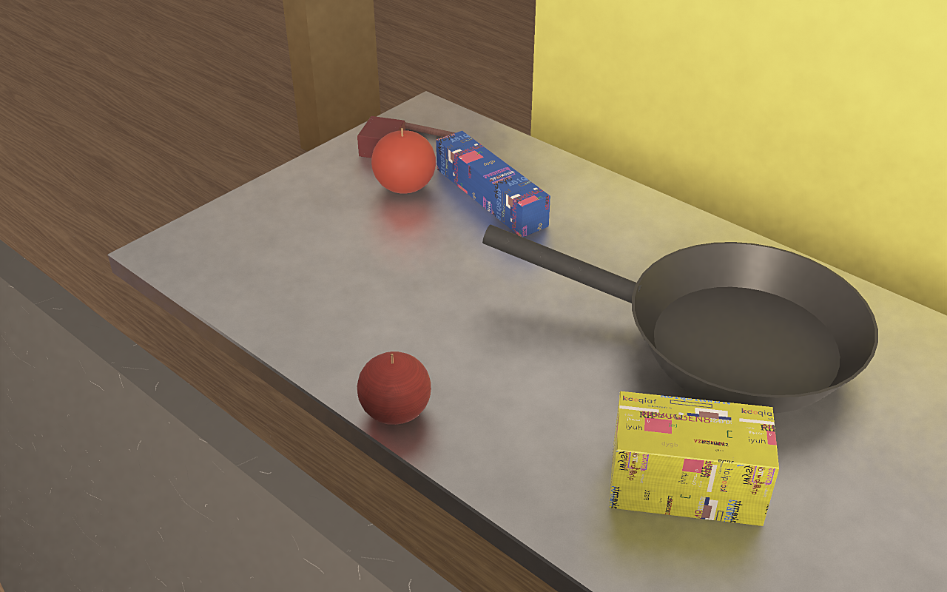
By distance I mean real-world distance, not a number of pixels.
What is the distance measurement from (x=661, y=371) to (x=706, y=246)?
0.169 m

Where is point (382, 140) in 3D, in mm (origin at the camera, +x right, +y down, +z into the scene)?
(-111, -188, 1232)

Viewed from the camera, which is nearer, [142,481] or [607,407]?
[142,481]

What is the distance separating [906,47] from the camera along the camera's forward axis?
4.075ft

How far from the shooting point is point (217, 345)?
1080 millimetres

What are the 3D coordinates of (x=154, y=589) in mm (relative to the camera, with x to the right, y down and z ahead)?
(-233, 215, 744)

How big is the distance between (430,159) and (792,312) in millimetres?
458

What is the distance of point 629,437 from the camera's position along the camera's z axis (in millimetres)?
842

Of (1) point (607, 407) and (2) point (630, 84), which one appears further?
(2) point (630, 84)

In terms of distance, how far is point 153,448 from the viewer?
1.917 feet

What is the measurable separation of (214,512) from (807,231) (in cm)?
111.8

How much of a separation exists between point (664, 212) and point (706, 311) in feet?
0.637

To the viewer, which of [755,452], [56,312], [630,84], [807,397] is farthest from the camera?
[630,84]

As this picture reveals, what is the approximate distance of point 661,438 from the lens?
841 millimetres

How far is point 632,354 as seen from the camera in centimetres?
103.1

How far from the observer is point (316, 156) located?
1.331m

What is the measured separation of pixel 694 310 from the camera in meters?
1.079

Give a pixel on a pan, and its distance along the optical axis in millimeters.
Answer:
(735, 319), 1068 millimeters
